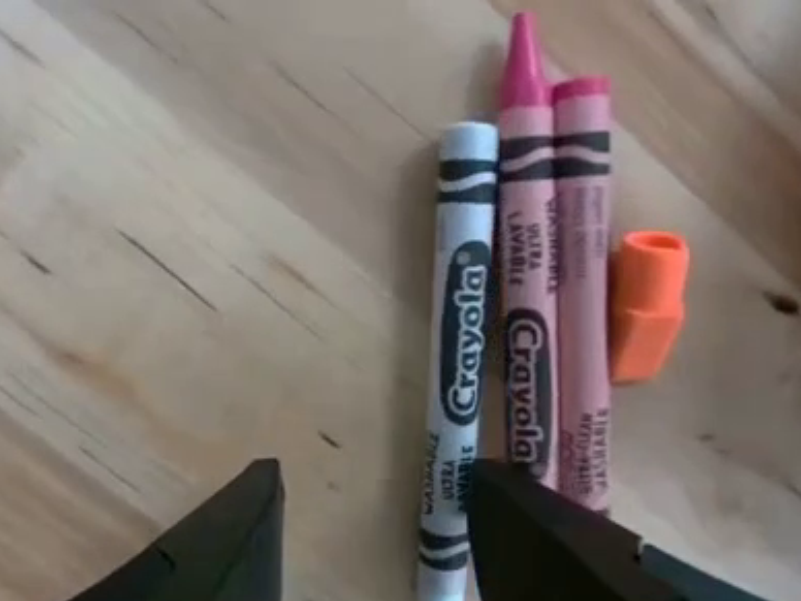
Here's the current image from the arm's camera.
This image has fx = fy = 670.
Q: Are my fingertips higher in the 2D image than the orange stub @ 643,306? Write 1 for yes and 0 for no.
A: 0
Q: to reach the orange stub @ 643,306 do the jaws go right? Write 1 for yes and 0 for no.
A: 1
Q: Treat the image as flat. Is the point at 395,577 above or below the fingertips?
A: below
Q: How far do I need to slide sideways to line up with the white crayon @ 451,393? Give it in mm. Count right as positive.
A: +10
